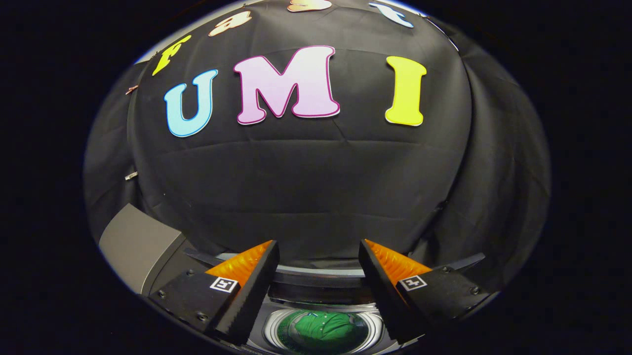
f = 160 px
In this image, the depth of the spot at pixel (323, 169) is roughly 0.620 m.
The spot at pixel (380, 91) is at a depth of 0.457 m.
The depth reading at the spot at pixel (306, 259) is 0.971 m.
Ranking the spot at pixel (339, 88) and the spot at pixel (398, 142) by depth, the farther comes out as the spot at pixel (398, 142).
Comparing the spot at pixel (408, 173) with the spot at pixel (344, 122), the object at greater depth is the spot at pixel (408, 173).
